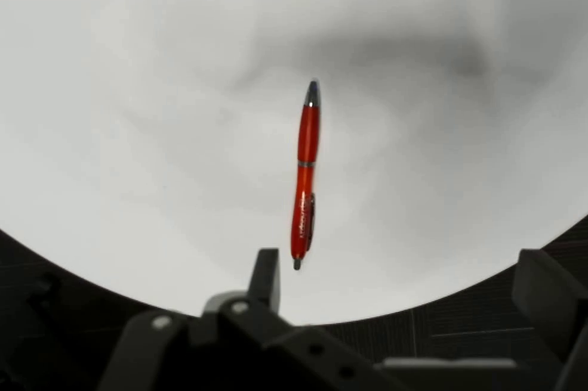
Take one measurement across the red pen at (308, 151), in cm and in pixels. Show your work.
Physical size ≈ 13.8 cm
Endpoints: (299, 269), (314, 80)
Size in pixels = √((314 − 299)² + (269 − 80)²) = 190 px
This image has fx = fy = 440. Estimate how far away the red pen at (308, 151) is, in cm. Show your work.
Depth = focal length × physical size / size in pixels = 440 × 13.8 / 190 = 32.0 cm
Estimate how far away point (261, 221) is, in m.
0.327
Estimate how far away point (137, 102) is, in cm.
29.8
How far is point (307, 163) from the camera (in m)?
0.299
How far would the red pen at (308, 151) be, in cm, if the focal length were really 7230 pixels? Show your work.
Depth = focal length × physical size / size in pixels = 7230 × 13.8 / 190 = 525.1 cm
